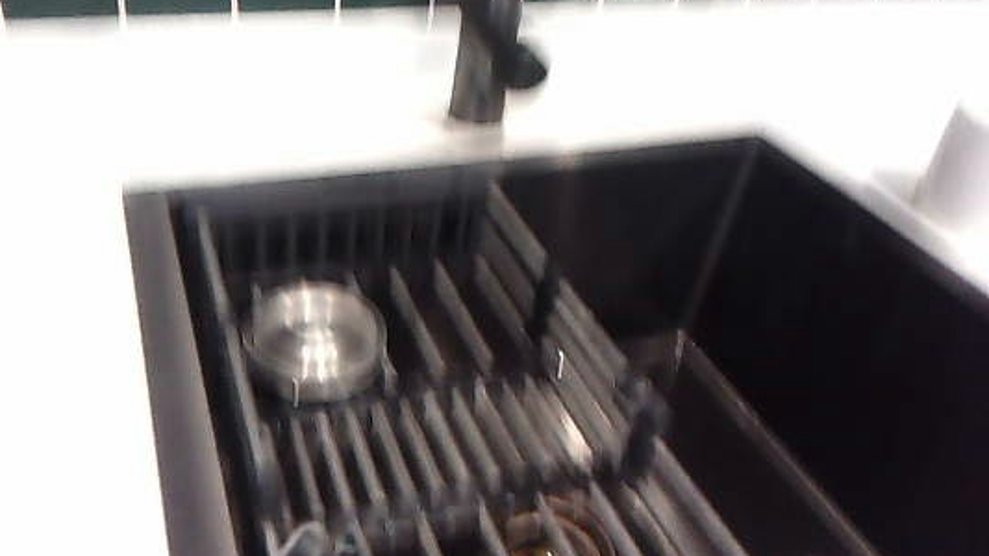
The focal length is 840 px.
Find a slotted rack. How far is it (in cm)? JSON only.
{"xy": [497, 404], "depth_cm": 49.3}
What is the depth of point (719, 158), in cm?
65.3
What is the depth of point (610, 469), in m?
0.45
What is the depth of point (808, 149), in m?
0.64
